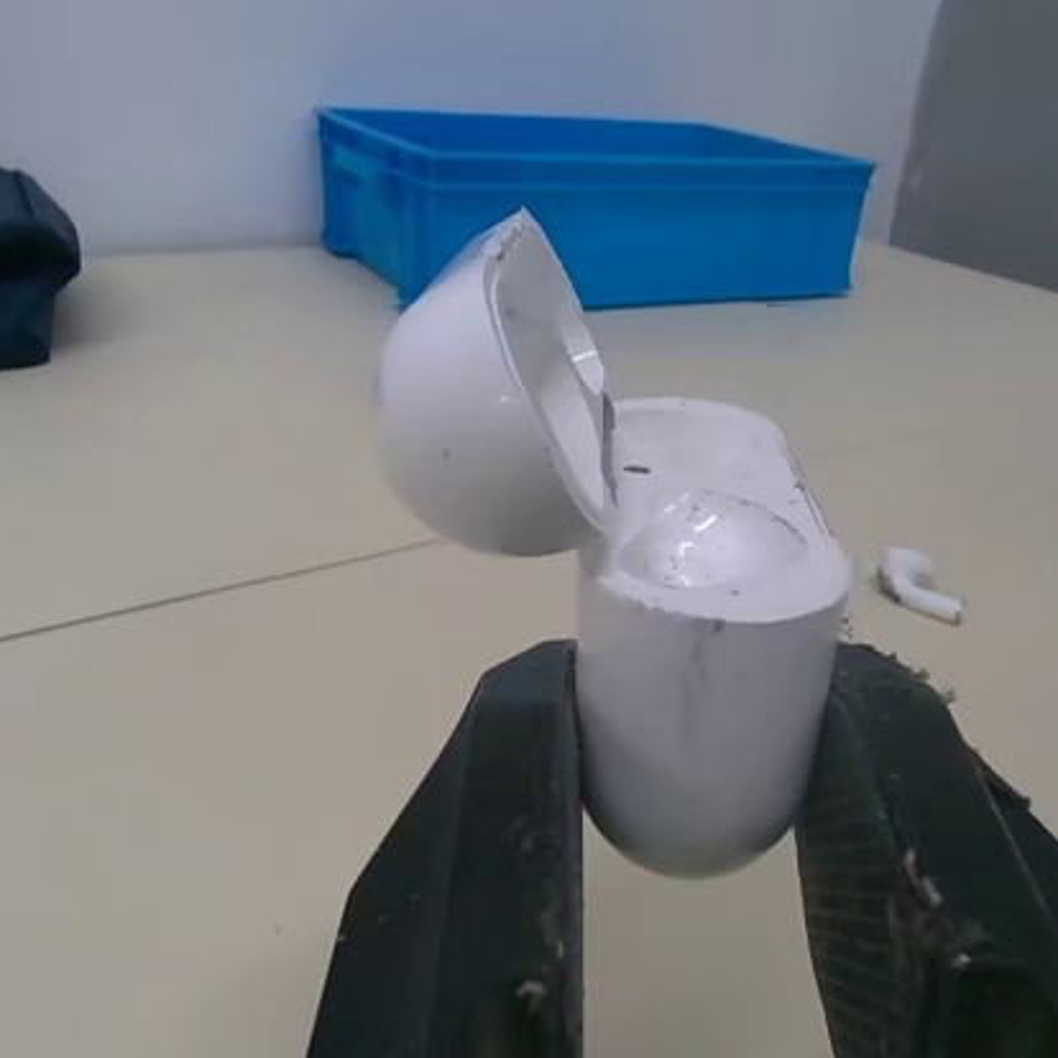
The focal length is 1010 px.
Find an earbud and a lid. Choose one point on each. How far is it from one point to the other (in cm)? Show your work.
Earbud: pixel (905, 571), depth ≈ 29.7 cm
Lid: pixel (491, 397), depth ≈ 6.9 cm
Offset across the image ≈ 9.6 cm
Depth offset = 29.7 − 6.9 = 22.8 cm
Distance = √(offset across the image² + depth offset²) = √(9.6² + 22.8²) = 24.7 cm
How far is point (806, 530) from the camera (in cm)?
7.8
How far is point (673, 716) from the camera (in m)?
0.075
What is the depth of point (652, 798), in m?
0.079
